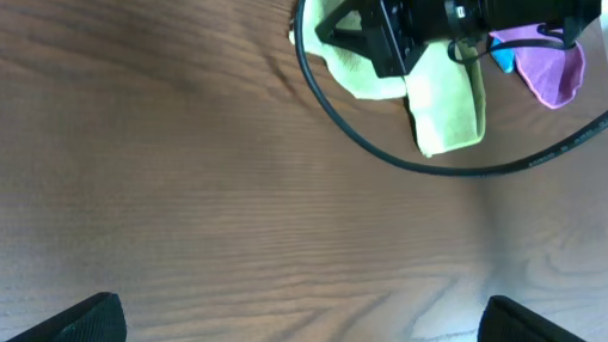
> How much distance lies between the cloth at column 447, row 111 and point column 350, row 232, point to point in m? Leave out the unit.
0.196
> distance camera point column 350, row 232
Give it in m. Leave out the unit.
0.364
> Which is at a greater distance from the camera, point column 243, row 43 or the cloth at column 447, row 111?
cloth at column 447, row 111
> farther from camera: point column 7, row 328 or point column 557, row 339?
point column 7, row 328
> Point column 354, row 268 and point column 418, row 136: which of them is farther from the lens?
point column 418, row 136
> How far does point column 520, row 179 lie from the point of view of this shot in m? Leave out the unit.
0.556
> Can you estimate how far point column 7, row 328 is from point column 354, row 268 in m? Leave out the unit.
0.260
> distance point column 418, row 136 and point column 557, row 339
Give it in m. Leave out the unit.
0.378
